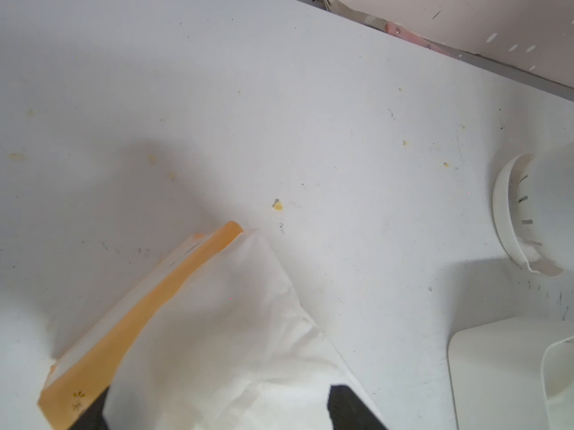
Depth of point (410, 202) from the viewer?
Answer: 0.283 metres
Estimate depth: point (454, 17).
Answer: 0.370 metres
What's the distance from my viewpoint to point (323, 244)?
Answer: 0.224 metres
